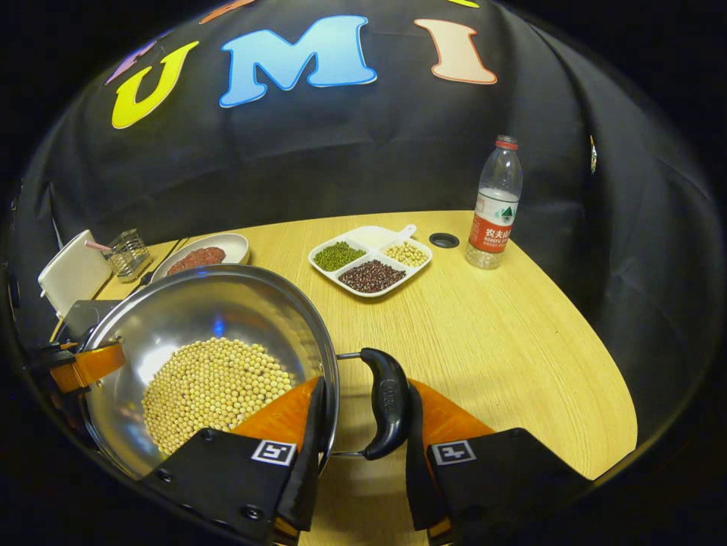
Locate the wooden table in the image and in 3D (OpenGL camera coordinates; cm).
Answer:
(519,356), at (16.4, -9.9, -20.5)

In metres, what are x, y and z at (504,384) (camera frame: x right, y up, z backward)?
(0.135, -0.120, -0.181)

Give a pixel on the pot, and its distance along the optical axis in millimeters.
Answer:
(201, 302), 211 millimeters

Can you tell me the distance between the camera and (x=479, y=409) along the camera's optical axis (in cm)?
16.5

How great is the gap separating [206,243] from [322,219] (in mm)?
265

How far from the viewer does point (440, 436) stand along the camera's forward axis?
71 mm

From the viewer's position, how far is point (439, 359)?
220 mm

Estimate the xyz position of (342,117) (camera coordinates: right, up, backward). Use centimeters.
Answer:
(-4.4, 37.4, -41.7)

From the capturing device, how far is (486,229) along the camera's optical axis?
30.3 centimetres

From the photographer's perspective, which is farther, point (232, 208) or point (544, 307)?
point (232, 208)

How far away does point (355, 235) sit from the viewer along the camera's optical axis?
424mm

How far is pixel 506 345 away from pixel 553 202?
56.7cm

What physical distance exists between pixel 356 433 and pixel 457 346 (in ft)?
0.462

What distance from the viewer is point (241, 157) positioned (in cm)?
44.7

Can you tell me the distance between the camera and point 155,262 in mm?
419

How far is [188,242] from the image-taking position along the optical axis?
1.599 feet

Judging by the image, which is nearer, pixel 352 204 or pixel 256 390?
pixel 256 390

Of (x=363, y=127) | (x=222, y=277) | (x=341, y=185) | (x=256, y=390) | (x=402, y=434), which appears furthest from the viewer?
(x=341, y=185)

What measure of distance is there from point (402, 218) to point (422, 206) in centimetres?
8.6
